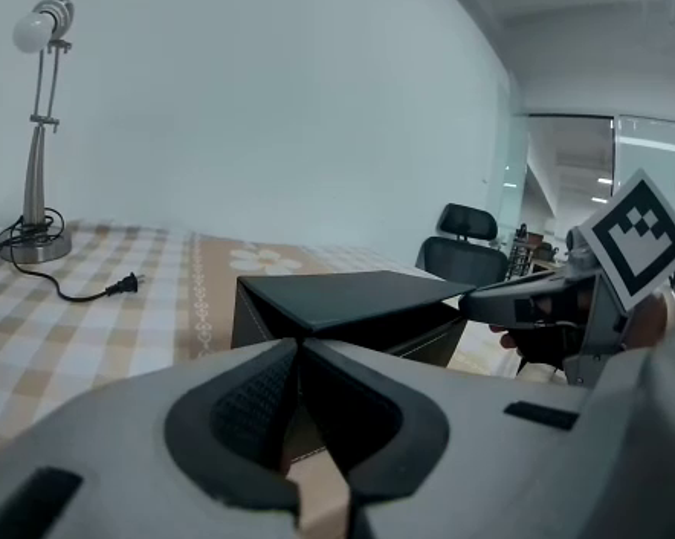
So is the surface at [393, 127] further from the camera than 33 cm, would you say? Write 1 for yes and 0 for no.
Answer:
1
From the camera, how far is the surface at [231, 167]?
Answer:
54.0 cm or so.
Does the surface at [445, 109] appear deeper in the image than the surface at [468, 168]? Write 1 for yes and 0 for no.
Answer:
0
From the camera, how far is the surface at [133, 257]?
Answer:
34.3 cm or so.
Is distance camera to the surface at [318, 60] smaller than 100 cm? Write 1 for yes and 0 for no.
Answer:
1
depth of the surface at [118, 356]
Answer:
Its depth is about 16.1 cm.
